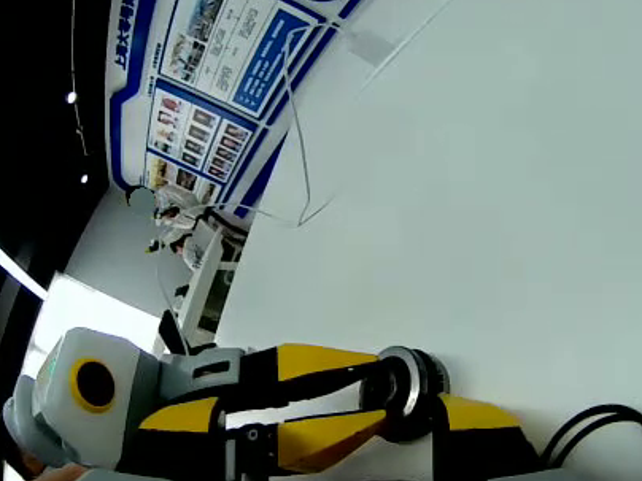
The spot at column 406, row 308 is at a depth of 17.9 cm.
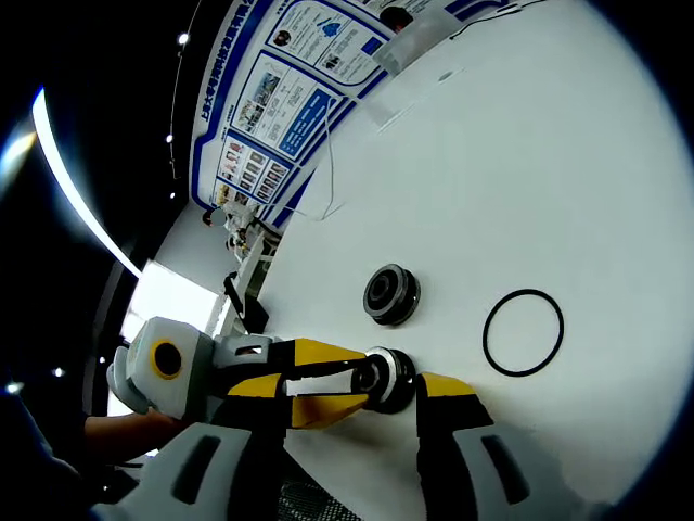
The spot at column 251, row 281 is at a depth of 208.9 cm.
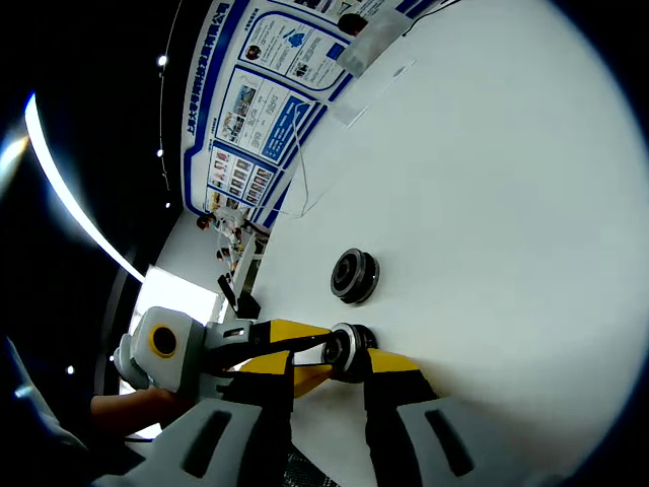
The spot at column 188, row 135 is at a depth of 229.9 cm.
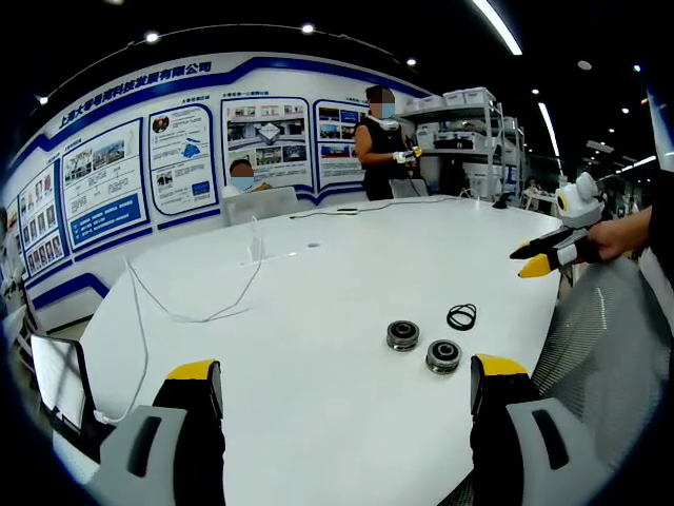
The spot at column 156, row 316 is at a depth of 31.9 cm.
